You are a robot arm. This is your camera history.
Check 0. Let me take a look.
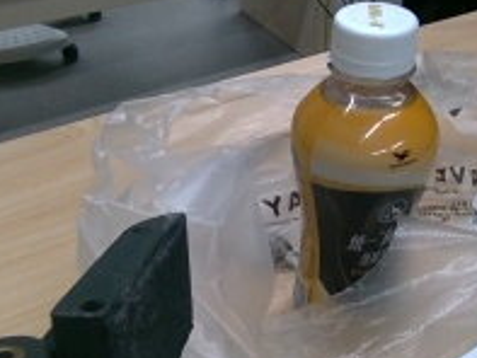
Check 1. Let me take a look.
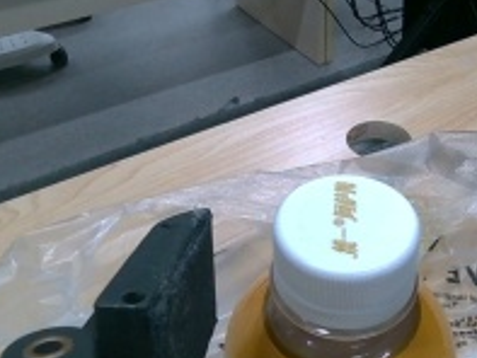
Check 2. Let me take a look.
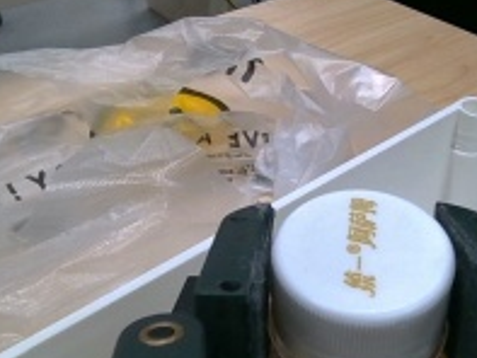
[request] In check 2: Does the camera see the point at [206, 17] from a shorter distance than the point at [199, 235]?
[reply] No.
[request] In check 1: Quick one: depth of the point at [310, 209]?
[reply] Approximately 0.105 m.
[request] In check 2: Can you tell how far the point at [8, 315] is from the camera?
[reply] Approximately 0.182 m.
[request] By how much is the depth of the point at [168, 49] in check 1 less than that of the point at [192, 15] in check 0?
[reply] 0.311 m.
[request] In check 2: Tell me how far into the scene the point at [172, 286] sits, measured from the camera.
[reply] Approximately 0.200 m.
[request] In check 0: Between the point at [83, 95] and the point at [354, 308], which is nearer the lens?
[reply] The point at [354, 308].
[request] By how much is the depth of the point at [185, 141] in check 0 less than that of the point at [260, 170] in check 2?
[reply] 0.056 m.
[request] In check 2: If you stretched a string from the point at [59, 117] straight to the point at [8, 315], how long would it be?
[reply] Approximately 0.193 m.
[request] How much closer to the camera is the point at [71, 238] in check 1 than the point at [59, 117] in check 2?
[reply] 0.126 m.
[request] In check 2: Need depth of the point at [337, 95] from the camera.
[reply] Approximately 0.320 m.
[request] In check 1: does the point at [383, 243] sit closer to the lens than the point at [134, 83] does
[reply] Yes.
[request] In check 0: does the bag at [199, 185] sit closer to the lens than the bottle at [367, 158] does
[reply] No.
